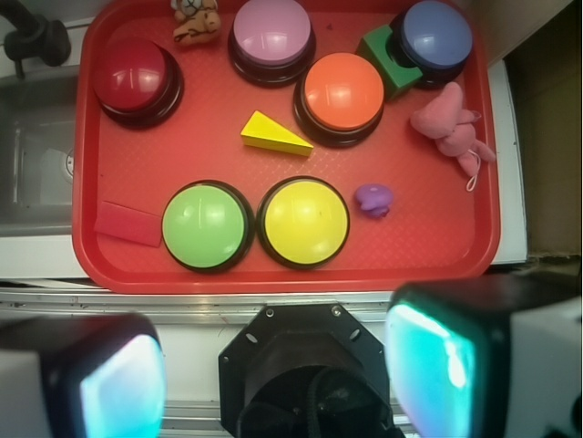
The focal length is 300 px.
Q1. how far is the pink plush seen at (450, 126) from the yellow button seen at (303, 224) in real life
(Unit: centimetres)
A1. 15.7

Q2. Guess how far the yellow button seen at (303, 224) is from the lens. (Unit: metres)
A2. 0.257

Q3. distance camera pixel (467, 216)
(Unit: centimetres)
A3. 29.5

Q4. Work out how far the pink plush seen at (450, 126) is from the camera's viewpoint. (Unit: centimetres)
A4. 25.9

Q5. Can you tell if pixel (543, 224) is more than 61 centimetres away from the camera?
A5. No

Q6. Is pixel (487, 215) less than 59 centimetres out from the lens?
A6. Yes

